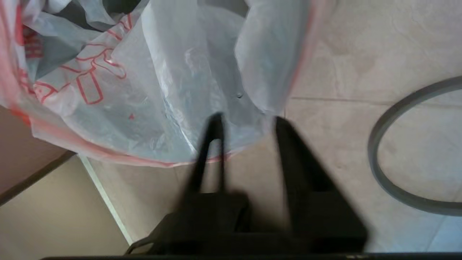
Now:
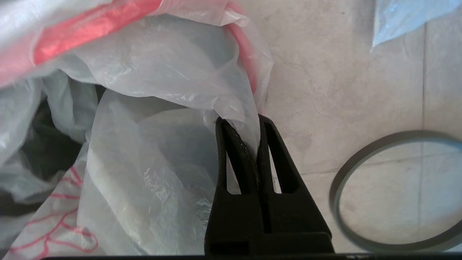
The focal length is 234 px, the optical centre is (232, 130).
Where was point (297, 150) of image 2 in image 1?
[355, 72]
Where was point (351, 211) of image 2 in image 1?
[390, 153]
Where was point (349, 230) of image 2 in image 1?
[380, 172]
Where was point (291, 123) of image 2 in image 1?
[358, 38]
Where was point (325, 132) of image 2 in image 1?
[394, 56]
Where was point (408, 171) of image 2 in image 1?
out of view
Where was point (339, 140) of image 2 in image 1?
[408, 69]
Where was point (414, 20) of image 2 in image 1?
out of view
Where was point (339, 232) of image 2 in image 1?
[370, 171]
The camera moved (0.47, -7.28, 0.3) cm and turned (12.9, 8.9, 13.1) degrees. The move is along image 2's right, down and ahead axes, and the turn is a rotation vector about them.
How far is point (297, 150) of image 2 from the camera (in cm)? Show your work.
Same point in image 1: (355, 72)
Lens distortion: small
Without the rotation = (355, 72) rotated by (-12.9, -8.9, -13.1) degrees = (300, 108)
Disparity in y = 108 - 150 = -42 px
Pixels from centre = 108 - 130 = -22 px
Depth = (focal length × move down - pixels from centre × move ahead) / disparity = (234 × (-7.28) - (-22) × 0.3) / (-42) = (-1703.52 - (-6.6)) / (-42) = -1696.92 / (-42) = 40.4 cm
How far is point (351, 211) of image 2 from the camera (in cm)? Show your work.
Same point in image 1: (390, 153)
Lens distortion: small
Without the rotation = (390, 153) rotated by (-12.9, -8.9, -13.1) degrees = (352, 172)
Disparity in y = 172 - 211 = -39 px
Pixels from centre = 172 - 130 = 42 px
Depth = (focal length × move down - pixels from centre × move ahead) / disparity = (234 × (-7.28) - 42 × 0.3) / (-39) = (-1703.52 - 12.6) / (-39) = -1716.12 / (-39) = 44.0 cm
